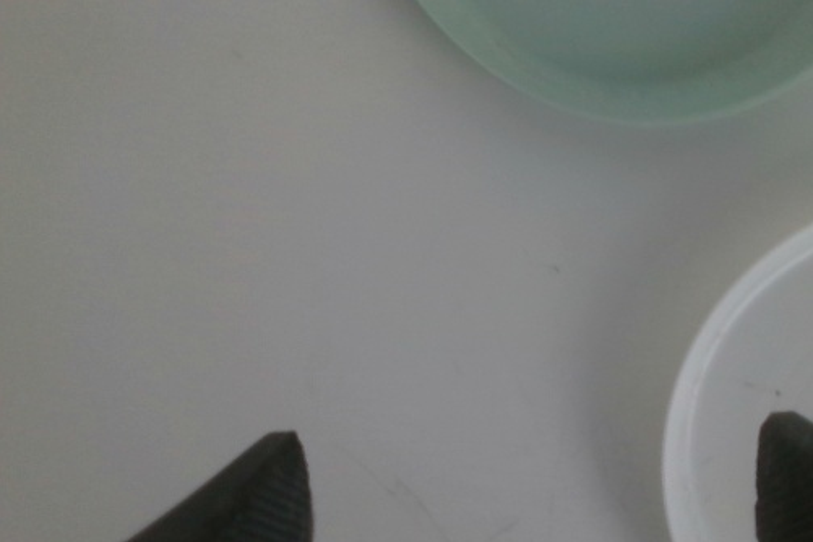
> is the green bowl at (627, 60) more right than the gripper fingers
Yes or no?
yes
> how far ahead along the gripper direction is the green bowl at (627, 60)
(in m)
0.171 meters along the approach axis.
